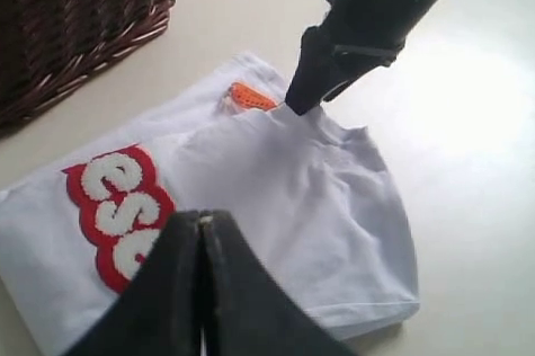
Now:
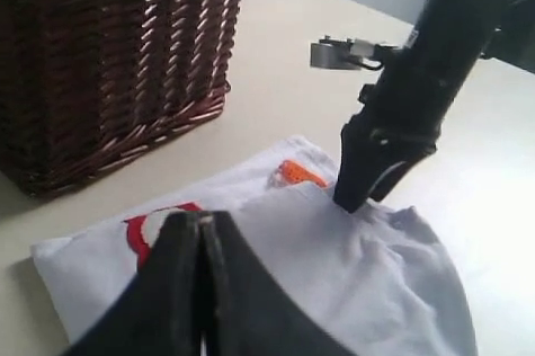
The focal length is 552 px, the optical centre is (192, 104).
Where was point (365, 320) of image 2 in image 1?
[311, 258]
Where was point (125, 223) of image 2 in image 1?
[64, 173]
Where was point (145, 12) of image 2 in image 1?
out of view
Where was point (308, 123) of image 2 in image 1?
[257, 34]
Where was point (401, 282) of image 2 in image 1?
[347, 214]
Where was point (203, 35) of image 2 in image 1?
out of view
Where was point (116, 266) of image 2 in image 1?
[58, 222]
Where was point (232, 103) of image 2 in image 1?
[177, 17]
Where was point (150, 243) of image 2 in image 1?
[92, 197]
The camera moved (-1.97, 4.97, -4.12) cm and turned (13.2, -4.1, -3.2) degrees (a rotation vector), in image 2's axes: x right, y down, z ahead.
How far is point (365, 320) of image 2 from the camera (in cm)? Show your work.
Match in image 1: (311, 258)
Lens distortion: small
Corrected for the turn = (311, 258) rotated by (-13.2, 4.1, 3.2) degrees = (354, 421)
Disparity in y = 421 - 320 = 101 px
Pixels from centre = 421 - 104 = 317 px
Depth = (focal length × move down - pixels from centre × move ahead) / disparity = (552 × 4.97 - 317 × (-4.12)) / 101 = (2743.44 - (-1306.04)) / 101 = 4049.48 / 101 = 40.1 cm
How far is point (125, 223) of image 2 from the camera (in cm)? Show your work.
Match in image 1: (64, 173)
Lens distortion: small
Corrected for the turn = (64, 173) rotated by (-13.2, 4.1, 3.2) degrees = (92, 300)
Disparity in y = 300 - 223 = 77 px
Pixels from centre = 300 - 104 = 196 px
Depth = (focal length × move down - pixels from centre × move ahead) / disparity = (552 × 4.97 - 196 × (-4.12)) / 77 = (2743.44 - (-807.52)) / 77 = 3550.96 / 77 = 46.1 cm
